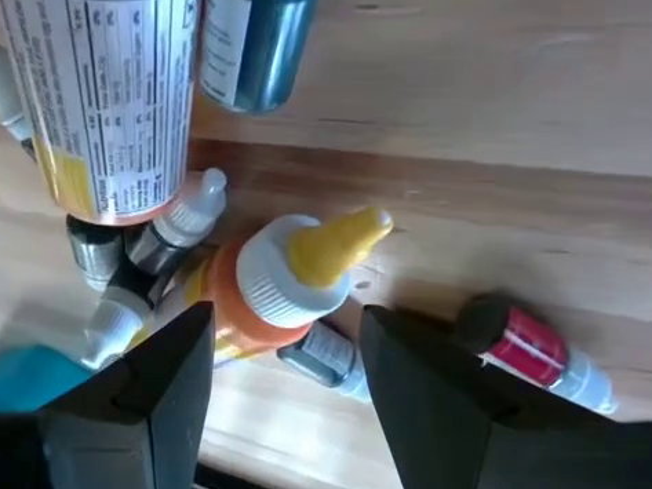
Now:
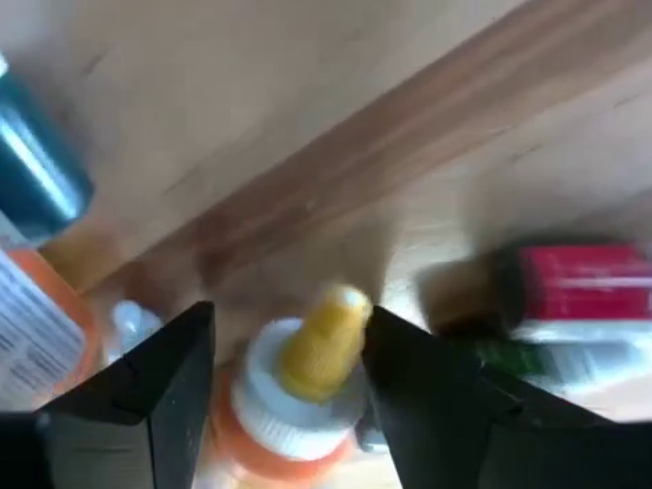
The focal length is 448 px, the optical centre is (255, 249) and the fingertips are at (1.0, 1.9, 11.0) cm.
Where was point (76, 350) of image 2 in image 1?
[175, 188]
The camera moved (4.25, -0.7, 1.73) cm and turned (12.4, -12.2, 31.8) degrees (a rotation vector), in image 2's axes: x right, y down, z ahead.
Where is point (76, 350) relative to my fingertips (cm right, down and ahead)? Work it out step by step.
Match in image 1: (175, 188)
Lens distortion: small
With the camera's turn undone = (175, 188) rotated by (-12.4, 12.2, -31.8) degrees = (273, 306)
Shift in x = 273 − 76 = 197 px
Pixels from centre = 273 − 255 = 18 px
Depth = (focal length × move right − pixels from centre × move ahead) ÷ shift = (448 × 4.25 − 18 × 1.73) ÷ 197 = (1904 − 31.14) ÷ 197 = 1872.86 ÷ 197 = 9.5 cm
Right of the camera = (x − centre x) × depth ÷ focal length = (76 − 255) × 9.5 ÷ 448 = -3.8 cm
Down from the camera = (y − centre y) × depth ÷ focal length = (350 − 249) × 9.5 ÷ 448 = 2.1 cm
From the fingertips = (right, down, depth) − fingertips = (-3.8, 2.1, 9.5) − (1.0, 1.9, 11.0) = (-4.8, 0.2, -1.5) cm
Would the fingertips close on that exact spot? maybe
